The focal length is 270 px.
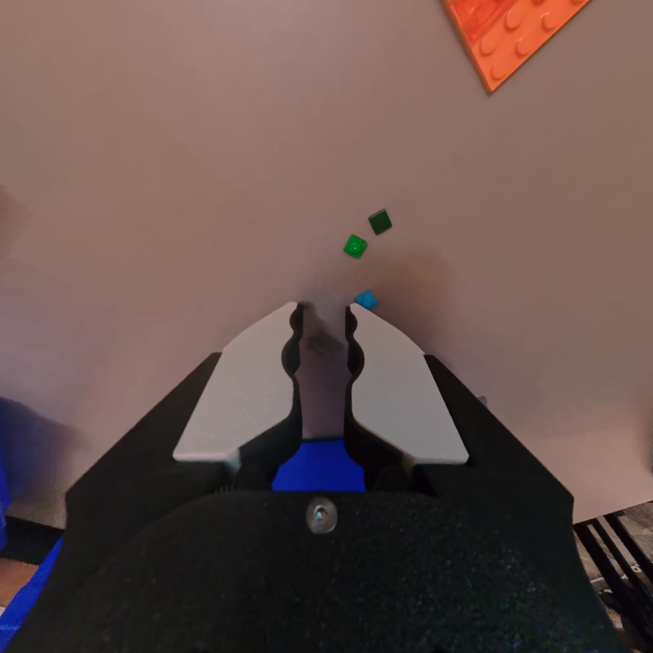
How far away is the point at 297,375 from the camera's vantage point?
0.174 metres

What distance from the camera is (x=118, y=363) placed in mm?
170

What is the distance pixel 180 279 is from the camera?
0.454 feet

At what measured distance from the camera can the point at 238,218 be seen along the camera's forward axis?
0.399ft

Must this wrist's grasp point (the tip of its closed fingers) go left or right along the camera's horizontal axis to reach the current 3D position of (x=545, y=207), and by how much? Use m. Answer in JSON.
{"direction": "right", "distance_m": 0.094}

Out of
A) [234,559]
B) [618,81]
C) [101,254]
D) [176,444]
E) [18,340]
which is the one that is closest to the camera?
[234,559]

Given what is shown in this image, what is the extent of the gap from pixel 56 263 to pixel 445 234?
18.6 cm

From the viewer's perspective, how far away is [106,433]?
0.210 m

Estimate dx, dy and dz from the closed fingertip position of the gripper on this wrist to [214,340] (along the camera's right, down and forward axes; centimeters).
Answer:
(-6.4, 1.8, 1.6)

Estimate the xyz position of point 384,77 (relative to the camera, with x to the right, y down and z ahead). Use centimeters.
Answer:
(2.0, -8.6, 9.5)

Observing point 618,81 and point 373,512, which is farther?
point 618,81

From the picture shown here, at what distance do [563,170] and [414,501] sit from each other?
136mm

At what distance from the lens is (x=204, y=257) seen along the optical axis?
13.2cm

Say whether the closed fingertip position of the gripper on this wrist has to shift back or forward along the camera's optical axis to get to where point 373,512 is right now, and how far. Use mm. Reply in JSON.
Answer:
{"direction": "back", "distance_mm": 94}

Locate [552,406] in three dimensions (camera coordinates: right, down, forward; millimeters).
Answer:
(152, 54, 185)

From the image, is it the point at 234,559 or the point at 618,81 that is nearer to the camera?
the point at 234,559

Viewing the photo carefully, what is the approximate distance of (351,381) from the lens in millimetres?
83

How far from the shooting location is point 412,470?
0.205 ft

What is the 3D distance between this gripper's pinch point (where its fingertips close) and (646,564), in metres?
2.448

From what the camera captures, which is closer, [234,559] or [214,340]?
[234,559]

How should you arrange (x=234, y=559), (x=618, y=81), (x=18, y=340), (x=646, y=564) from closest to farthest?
(x=234, y=559), (x=618, y=81), (x=18, y=340), (x=646, y=564)

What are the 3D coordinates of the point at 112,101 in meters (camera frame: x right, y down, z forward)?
(-0.078, -0.082, 0.099)

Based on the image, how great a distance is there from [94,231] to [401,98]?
14.1 centimetres

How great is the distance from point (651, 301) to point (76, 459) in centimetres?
40.6

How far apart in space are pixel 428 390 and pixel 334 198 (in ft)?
0.282

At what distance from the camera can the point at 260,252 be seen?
0.130 meters

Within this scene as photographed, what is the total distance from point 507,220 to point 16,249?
0.227 metres
